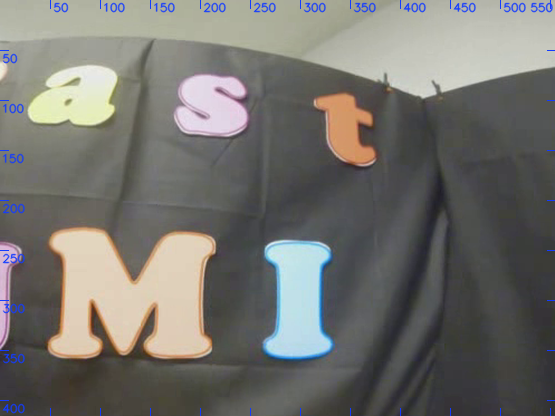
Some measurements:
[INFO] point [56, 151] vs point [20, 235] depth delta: 92mm
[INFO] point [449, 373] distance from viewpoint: 854mm
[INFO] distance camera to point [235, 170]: 888mm
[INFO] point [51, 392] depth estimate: 538mm
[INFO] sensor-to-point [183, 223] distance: 782mm
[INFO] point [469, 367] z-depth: 820mm
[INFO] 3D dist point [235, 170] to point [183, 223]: 209mm
